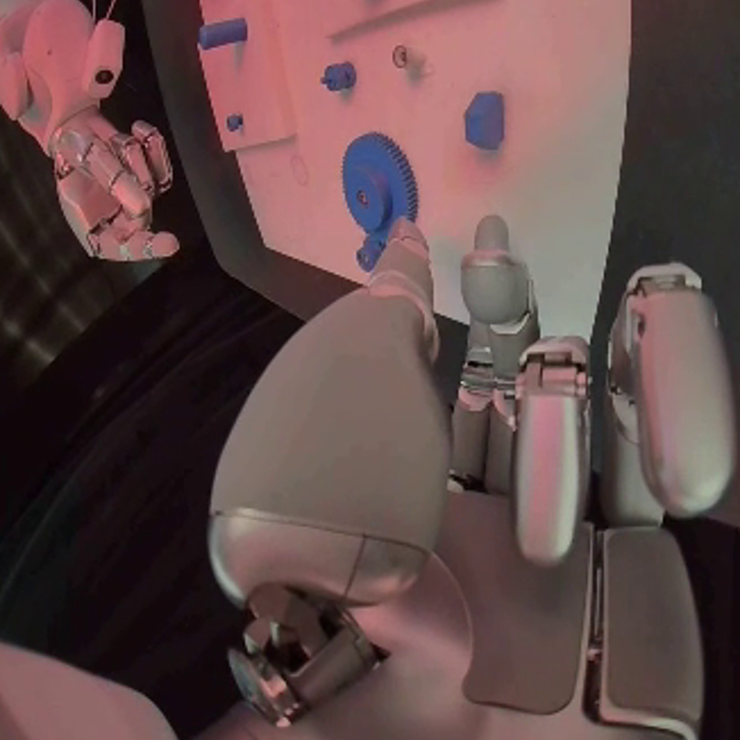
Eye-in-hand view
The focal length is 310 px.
The gear at pixel column 380, row 187 is how far from the camera?
A) 34 cm B) 17 cm
=> B
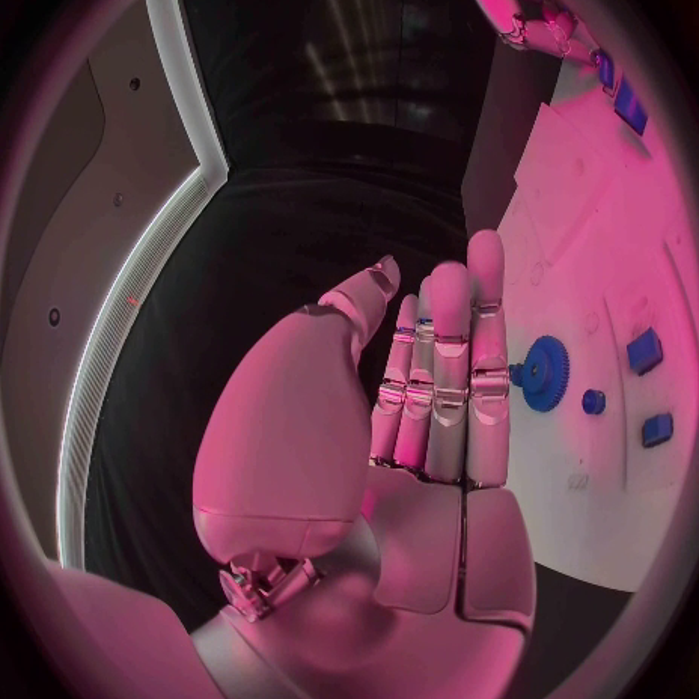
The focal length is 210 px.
The spot at pixel column 309, row 184 is how far from the camera?
A) 96 cm B) 47 cm
=> A
